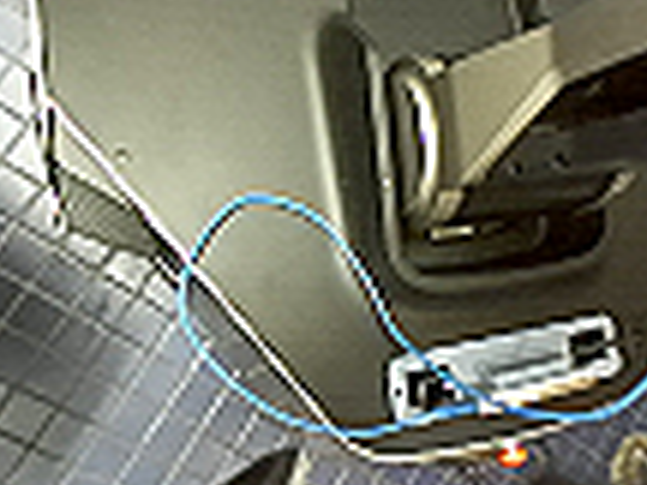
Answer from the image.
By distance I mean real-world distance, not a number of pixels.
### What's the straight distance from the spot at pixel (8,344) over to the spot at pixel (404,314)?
46.3 cm

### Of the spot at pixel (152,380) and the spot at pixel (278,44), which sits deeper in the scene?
the spot at pixel (152,380)

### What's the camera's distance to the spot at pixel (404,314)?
41.5 cm

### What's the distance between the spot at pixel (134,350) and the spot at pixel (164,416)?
9.0 cm

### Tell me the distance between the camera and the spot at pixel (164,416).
66.5 cm

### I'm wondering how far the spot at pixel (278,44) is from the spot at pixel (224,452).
50.4 cm

